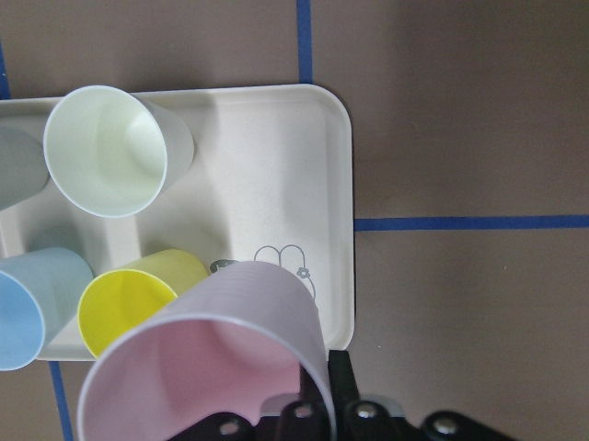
Q: Can you tell how far the pale-green cup seen at (106, 152) is from the camera? Roughly is fine.
A: 302 mm.
Q: Can you tell how far the cream tray seen at (276, 183) is from the camera? Roughly is fine.
A: 333 mm.
Q: Can you tell how far the pink IKEA cup seen at (212, 368) is from the camera? Roughly is fine.
A: 185 mm.
Q: Can you tell how far the spot at (99, 114) is from the camera? Roughly is fine.
A: 281 mm.
Q: Can you tell how far the spot at (199, 44) is from the camera? Roughly is fine.
A: 314 mm.
Q: Can you tell how far the spot at (526, 267) is from the camera? Roughly is fine.
A: 333 mm.
Q: Camera-to-spot at (244, 287) range? Roughly is fine.
A: 150 mm.
Q: Estimate the distance from the camera to the spot at (150, 415). Roughly is fine.
A: 150 mm.
